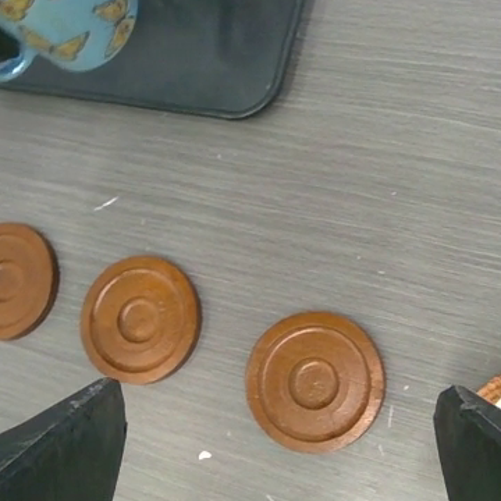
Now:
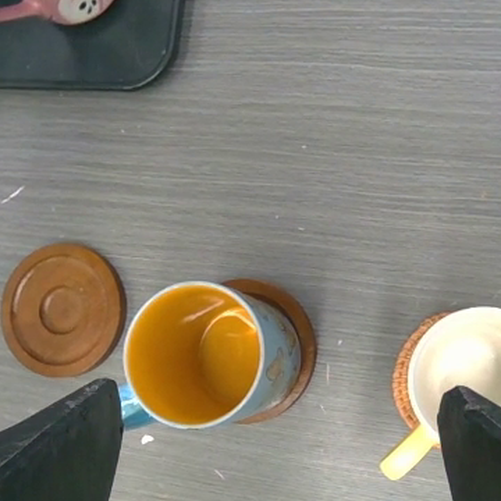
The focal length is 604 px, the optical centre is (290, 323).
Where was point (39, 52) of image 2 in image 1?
[150, 72]
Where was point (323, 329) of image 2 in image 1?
[391, 373]
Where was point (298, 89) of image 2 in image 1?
[395, 137]
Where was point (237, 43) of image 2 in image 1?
[340, 86]
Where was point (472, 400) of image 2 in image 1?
on the gripper
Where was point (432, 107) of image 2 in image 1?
out of view
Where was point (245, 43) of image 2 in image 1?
[348, 87]
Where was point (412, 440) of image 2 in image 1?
hidden
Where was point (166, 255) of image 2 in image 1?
[246, 280]
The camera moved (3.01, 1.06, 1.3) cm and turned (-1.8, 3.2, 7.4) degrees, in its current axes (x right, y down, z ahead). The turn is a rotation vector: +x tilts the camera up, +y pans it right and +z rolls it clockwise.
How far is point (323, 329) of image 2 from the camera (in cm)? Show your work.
Same point in image 1: (391, 373)
Lens distortion: small
Corrected for the turn = (391, 373) rotated by (1.8, -3.2, -7.4) degrees = (361, 343)
Shift in x = 361 - 323 = 38 px
Pixels from centre = 361 - 290 = 71 px
Depth = (focal length * move right - pixels from centre * move ahead) / shift = (604 * 3.01 - 71 * 1.3) / 38 = (1818.04 - 92.3) / 38 = 1725.74 / 38 = 45.4 cm
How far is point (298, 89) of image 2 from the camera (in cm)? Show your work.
Same point in image 1: (395, 137)
Lens distortion: small
Corrected for the turn = (395, 137) rotated by (1.8, -3.2, -7.4) degrees = (336, 108)
Shift in x = 336 - 298 = 38 px
Pixels from centre = 336 - 290 = 46 px
Depth = (focal length * move right - pixels from centre * move ahead) / shift = (604 * 3.01 - 46 * 1.3) / 38 = (1818.04 - 59.8) / 38 = 1758.24 / 38 = 46.3 cm
